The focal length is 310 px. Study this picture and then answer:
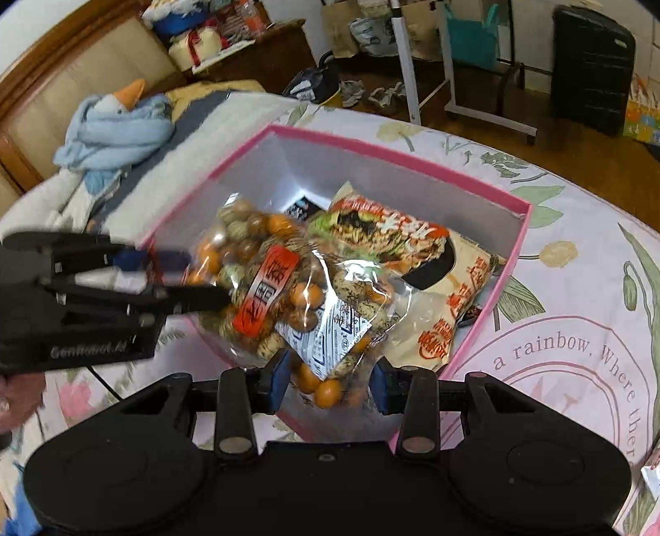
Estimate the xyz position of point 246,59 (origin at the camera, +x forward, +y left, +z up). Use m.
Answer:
(0.871, 0.281, 0.728)

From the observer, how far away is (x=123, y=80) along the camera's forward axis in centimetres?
76.4

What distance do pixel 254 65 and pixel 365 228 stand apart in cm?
99.6

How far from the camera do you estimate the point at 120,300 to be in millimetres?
117

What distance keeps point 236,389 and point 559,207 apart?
1.252 feet

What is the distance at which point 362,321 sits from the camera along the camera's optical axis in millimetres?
150

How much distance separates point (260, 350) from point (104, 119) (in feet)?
2.767

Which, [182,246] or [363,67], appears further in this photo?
[363,67]

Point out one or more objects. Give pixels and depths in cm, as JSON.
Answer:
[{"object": "flower-printed bedspread", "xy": [580, 297], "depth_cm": 23.0}, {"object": "orange-and-green noodle packet", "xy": [389, 234], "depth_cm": 23.3}]

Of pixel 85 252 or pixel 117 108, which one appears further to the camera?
pixel 117 108

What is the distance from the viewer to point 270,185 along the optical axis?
373 millimetres

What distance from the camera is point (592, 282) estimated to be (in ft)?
0.761

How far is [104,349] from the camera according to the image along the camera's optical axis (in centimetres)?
11.3

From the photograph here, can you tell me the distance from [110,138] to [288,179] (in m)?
0.606

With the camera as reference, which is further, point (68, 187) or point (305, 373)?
point (68, 187)

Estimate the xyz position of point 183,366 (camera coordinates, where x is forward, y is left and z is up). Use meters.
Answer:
(0.314, 0.168, -0.111)

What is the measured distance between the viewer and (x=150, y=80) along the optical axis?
2.738ft

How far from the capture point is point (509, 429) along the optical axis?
2.12 inches
